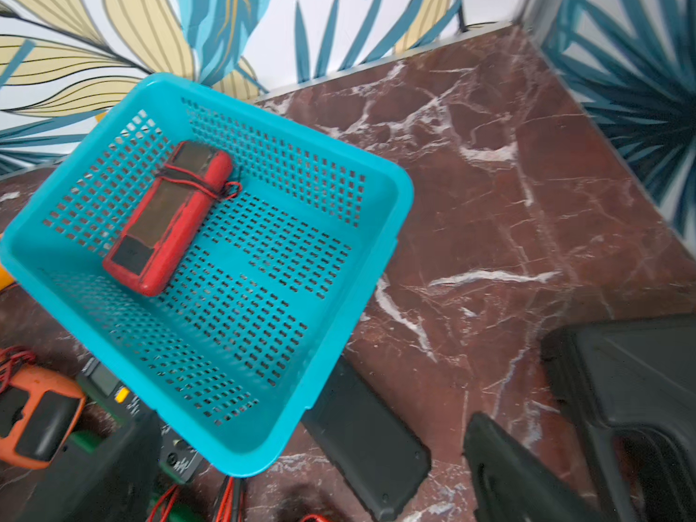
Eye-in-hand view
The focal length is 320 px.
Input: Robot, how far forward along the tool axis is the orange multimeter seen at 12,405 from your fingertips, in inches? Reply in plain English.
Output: Along the gripper's pointing direction, the orange multimeter seen at 12,405 lies ahead of the fingertips by 6.1in.
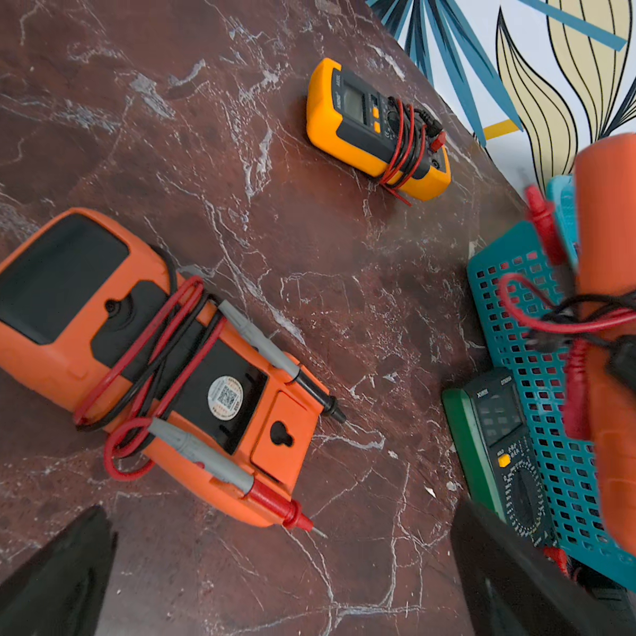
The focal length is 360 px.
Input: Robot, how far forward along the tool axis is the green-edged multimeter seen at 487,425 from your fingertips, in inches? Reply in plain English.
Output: Along the gripper's pointing direction, the green-edged multimeter seen at 487,425 lies ahead of the fingertips by 6.8in.
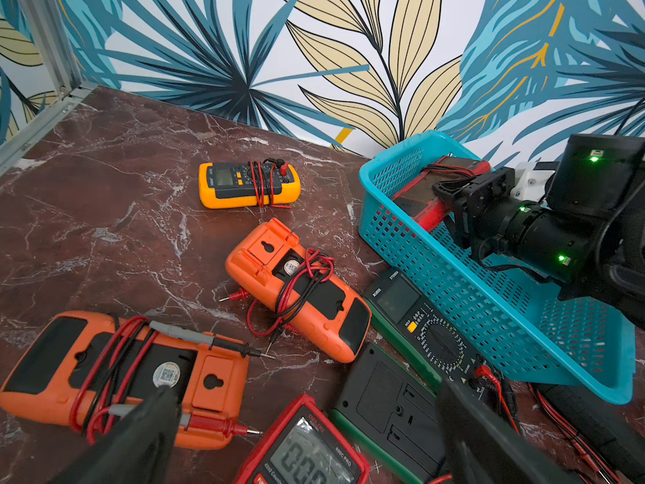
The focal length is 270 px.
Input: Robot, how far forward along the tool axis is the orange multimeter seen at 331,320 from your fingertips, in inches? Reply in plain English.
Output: Along the gripper's pointing direction, the orange multimeter seen at 331,320 lies ahead of the fingertips by 6.3in.
